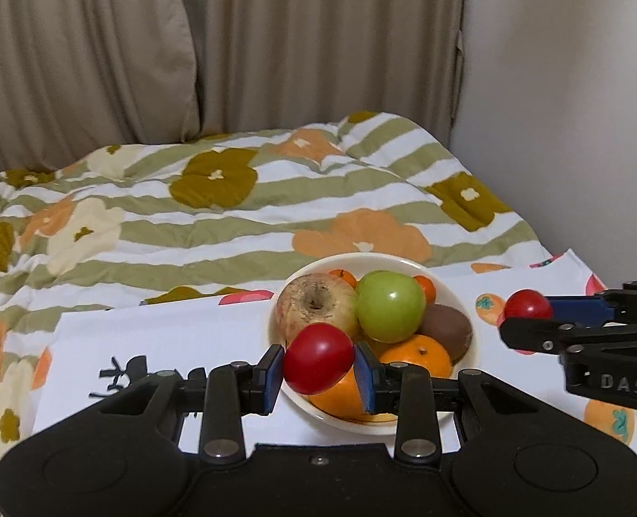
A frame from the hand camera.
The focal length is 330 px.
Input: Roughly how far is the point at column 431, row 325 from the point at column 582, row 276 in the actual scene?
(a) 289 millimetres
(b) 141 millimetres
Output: a
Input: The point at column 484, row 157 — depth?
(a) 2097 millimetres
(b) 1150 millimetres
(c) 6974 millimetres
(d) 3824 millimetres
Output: b
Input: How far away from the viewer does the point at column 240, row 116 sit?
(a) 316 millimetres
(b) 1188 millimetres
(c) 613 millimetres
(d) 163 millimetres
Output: b
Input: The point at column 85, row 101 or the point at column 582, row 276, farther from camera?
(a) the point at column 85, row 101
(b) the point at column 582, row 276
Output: a
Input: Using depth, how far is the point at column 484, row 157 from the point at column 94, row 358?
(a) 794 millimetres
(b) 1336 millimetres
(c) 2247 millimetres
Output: b
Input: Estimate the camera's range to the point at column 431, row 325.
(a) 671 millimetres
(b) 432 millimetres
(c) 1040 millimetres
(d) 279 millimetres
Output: d
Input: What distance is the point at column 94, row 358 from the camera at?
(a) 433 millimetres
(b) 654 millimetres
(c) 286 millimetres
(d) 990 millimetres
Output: c
